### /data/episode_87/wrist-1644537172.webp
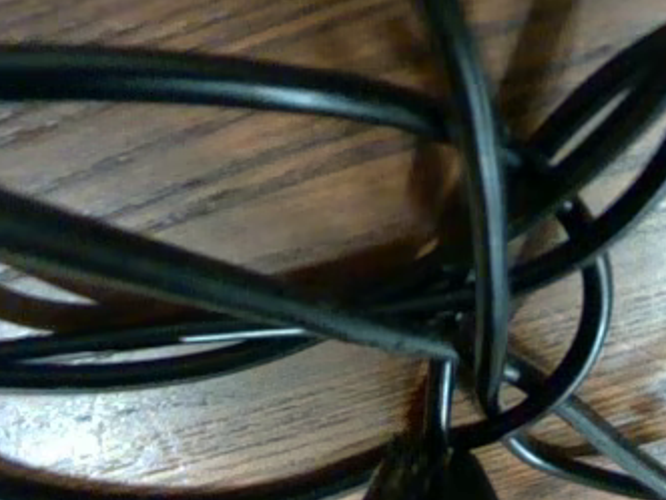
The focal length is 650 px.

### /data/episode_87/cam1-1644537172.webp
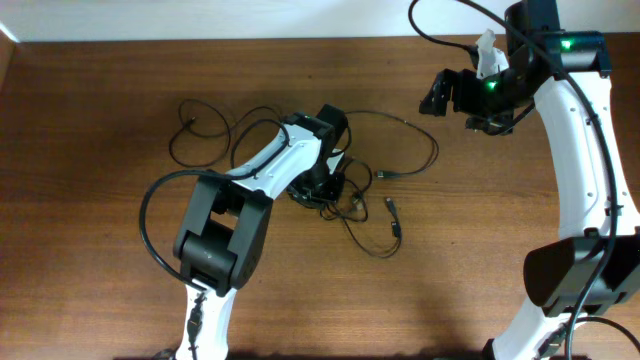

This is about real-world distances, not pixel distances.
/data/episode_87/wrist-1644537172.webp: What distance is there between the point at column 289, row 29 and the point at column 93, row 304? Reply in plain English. Just about 4.2 cm.
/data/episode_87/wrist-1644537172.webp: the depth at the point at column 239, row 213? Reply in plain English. I'd estimate 7.8 cm.
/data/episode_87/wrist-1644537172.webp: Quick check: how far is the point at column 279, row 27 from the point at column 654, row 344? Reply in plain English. I get 6.7 cm.
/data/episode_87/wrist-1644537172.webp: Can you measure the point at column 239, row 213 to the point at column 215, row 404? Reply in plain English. They're about 3.1 cm apart.
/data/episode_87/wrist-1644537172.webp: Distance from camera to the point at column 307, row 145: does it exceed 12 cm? No.
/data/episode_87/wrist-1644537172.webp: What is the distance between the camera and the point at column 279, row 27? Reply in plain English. 6.6 cm or so.
